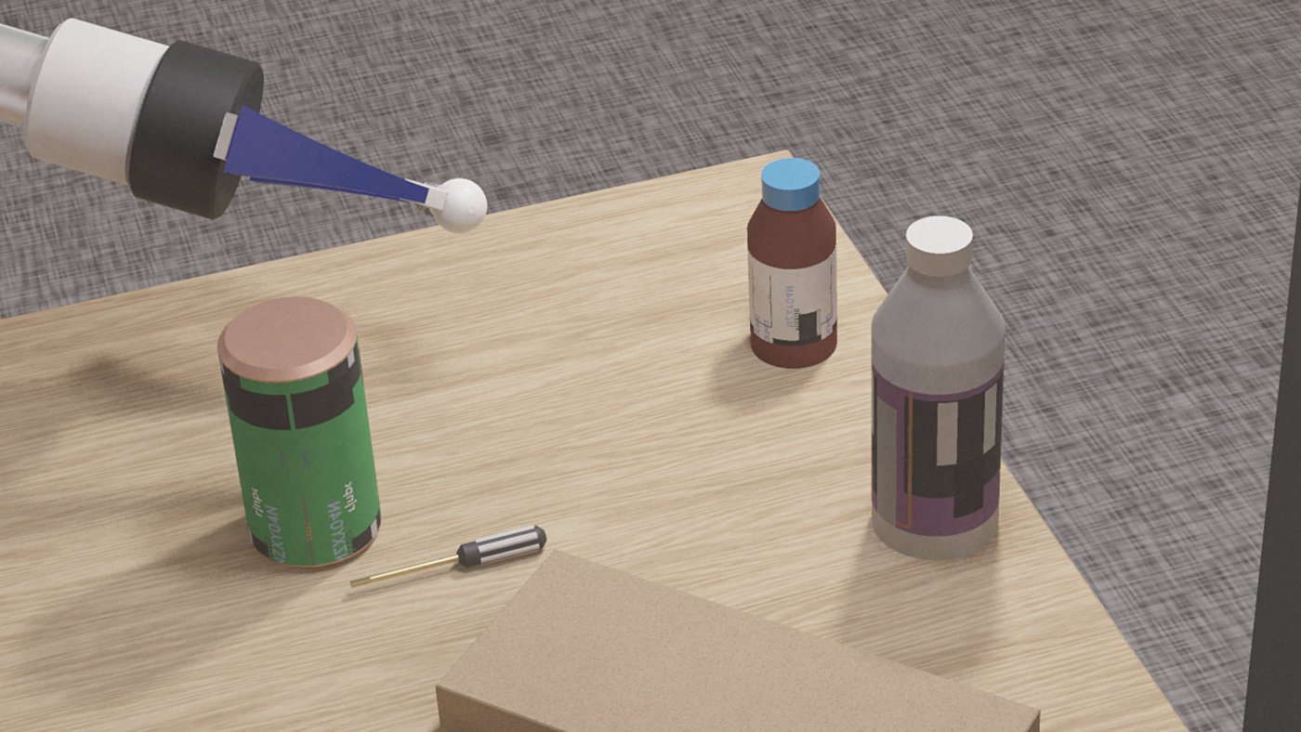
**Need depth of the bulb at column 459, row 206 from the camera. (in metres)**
1.42

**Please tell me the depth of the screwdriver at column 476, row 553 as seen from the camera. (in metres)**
1.39

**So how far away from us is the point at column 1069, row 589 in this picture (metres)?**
1.36

